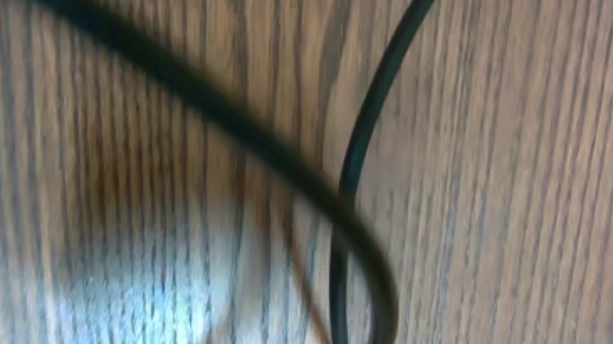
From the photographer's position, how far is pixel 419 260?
159 mm

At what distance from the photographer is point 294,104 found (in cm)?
13.4

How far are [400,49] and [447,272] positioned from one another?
6.6cm

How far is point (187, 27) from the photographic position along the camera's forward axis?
12.0 centimetres

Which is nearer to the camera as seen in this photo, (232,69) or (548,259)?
(232,69)

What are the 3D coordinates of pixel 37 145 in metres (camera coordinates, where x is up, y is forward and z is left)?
(0.006, 0.112, 0.058)

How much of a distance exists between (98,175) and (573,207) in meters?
0.140

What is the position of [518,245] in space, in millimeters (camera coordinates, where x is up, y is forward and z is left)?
(-22, 172, -62)

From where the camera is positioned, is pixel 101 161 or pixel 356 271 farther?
pixel 356 271

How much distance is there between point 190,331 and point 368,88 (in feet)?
0.249

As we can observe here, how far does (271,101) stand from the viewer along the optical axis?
0.131m

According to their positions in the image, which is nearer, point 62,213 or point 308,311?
point 62,213

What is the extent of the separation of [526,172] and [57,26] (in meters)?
0.132

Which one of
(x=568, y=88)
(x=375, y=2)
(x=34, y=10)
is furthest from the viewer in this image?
(x=568, y=88)

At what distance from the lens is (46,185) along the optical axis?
11.5 cm

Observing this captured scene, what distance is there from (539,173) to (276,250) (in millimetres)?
83

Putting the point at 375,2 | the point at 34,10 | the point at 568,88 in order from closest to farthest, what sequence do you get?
1. the point at 34,10
2. the point at 375,2
3. the point at 568,88

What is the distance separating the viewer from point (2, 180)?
0.111 m

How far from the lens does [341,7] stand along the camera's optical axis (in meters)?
0.134

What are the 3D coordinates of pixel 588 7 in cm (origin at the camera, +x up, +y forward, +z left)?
(4.5, 16.3, -7.6)

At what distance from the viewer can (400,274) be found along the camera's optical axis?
0.157m

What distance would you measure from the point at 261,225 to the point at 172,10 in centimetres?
5.5

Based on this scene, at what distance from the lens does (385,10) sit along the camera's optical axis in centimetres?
13.9
